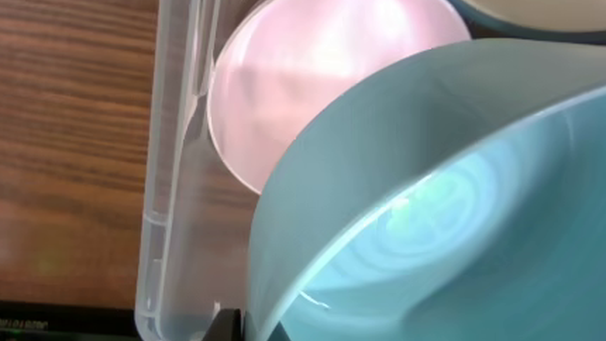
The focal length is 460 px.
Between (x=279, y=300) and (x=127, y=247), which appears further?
(x=127, y=247)

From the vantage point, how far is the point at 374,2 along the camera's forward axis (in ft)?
0.740

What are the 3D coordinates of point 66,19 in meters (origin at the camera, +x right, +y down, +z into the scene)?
(-0.122, -0.078, 0.223)

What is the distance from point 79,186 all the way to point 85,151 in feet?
0.090

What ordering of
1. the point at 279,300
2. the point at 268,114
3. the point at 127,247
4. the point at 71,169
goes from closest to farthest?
the point at 279,300 → the point at 268,114 → the point at 71,169 → the point at 127,247

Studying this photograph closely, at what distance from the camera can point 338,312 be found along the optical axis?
146 mm

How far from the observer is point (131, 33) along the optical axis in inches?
9.10

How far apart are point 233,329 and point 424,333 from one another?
0.095 meters

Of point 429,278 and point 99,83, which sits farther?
point 99,83

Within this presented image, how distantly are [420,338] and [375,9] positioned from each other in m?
0.152

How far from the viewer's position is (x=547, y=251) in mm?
151

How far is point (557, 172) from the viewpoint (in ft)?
0.468

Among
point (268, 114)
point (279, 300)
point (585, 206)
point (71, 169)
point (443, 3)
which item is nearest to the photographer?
point (279, 300)

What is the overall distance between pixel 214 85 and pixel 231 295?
0.578 feet

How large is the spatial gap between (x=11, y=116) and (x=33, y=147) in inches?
0.87

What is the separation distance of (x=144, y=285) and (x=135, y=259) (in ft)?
0.075

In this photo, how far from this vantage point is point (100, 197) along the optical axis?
284 millimetres

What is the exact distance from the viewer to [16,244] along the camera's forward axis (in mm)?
296

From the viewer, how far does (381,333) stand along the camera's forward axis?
153mm

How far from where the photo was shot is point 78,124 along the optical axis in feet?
0.837

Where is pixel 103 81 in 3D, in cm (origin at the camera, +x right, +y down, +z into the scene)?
(-11.1, -5.0, 24.3)

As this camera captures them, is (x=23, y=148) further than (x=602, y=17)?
Yes

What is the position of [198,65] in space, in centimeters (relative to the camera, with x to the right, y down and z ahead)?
(-5.8, -5.7, 24.6)
